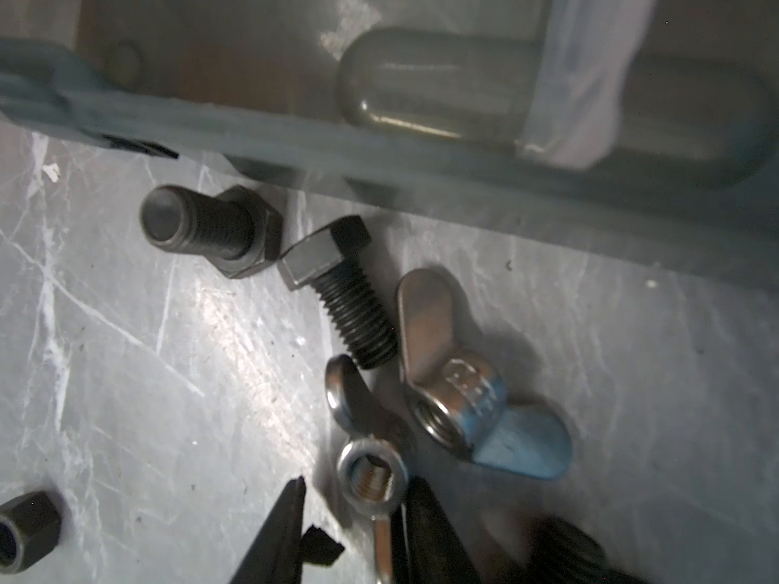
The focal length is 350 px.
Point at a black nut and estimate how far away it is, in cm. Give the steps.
Position in the image: (21, 530)
Opposite edges: (7, 502), (38, 561)
Span in pixels = √((38 - 7)² + (561 - 502)²) = 67 px
Real span ≈ 2.2 cm
Depth = focal length · real span / span in pixels = 350 · 2.2 / 67 = 11.5 cm
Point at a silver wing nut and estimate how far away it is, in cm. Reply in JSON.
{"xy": [372, 482], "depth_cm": 8.5}
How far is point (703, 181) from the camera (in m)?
0.08
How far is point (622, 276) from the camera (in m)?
0.08
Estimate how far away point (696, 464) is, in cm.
8.1
